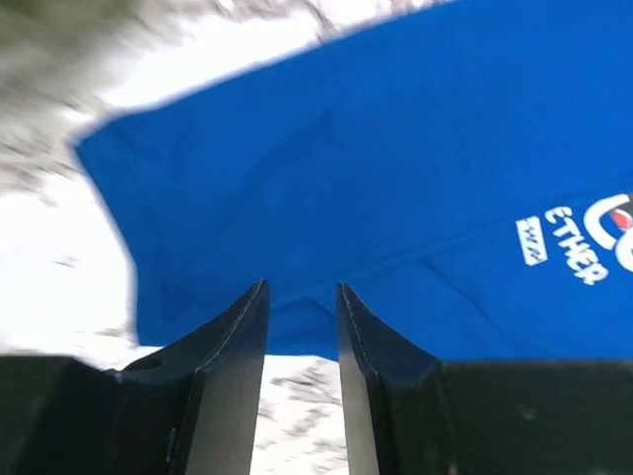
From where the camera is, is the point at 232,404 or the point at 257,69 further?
the point at 257,69

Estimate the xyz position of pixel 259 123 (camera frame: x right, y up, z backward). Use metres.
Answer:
(-0.031, 0.062, -0.214)

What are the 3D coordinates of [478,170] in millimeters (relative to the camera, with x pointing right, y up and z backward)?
(90, 37, -216)

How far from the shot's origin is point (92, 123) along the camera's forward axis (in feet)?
0.704

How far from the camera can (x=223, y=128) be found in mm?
215

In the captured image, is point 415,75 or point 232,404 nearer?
point 232,404

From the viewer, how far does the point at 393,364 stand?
0.074 metres

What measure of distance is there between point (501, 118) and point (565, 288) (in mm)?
113

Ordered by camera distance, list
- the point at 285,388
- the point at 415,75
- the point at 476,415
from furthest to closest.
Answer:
the point at 285,388, the point at 415,75, the point at 476,415

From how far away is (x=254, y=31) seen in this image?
0.667 feet

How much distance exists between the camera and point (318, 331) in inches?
9.31

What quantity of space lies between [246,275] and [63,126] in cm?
13.1

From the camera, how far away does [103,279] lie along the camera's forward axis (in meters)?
0.238

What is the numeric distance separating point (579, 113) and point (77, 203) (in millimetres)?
287

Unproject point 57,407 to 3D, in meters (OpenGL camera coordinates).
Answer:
(-0.024, -0.016, -0.035)

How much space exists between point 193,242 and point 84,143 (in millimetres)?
81

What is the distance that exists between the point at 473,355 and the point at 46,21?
11.96 inches

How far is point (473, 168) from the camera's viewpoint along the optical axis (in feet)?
0.708

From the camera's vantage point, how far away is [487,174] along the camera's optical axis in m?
0.217

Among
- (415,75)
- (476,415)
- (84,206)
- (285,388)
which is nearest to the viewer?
(476,415)

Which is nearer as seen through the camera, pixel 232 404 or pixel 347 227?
pixel 232 404

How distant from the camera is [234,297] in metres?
0.228
